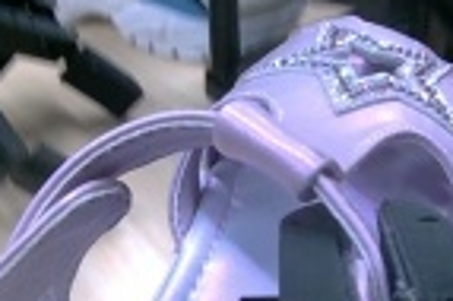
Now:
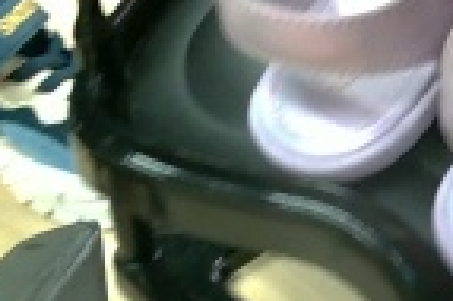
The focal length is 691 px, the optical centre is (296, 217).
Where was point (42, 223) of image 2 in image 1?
[145, 55]
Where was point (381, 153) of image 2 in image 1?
out of view
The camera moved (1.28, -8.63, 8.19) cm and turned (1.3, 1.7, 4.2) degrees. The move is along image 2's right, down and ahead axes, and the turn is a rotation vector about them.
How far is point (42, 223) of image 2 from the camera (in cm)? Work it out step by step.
Match in image 1: (145, 55)
Lens distortion: small
Corrected for the turn = (145, 55) rotated by (-1.3, -1.7, -4.2) degrees = (113, 83)
Shift in y = 83 − 223 = -140 px
Pixels from centre = 83 − 217 = -134 px
Depth = (focal length × move down − pixels from centre × move ahead) / shift = (691 × (-8.63) − (-134) × 8.19) / (-140) = (-5963.33 − (-1097.46)) / (-140) = -4865.87 / (-140) = 34.8 cm
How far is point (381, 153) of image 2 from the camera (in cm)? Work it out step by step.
Match in image 1: out of view, so can't triangulate
Estimated depth ≈ 17.8 cm
